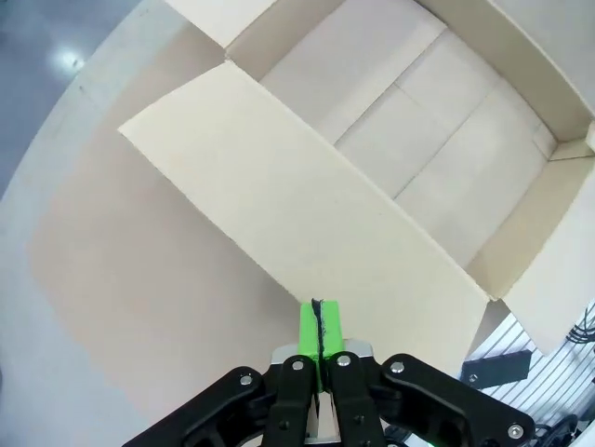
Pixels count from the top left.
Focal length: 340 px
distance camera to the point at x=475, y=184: 37.0 cm
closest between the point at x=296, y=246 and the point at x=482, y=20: the point at x=296, y=246
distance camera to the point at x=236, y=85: 28.3 cm
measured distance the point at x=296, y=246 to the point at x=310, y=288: 3.1 cm
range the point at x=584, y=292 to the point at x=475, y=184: 19.0 cm
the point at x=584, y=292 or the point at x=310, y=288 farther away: the point at x=584, y=292
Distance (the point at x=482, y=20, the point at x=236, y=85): 29.4 cm
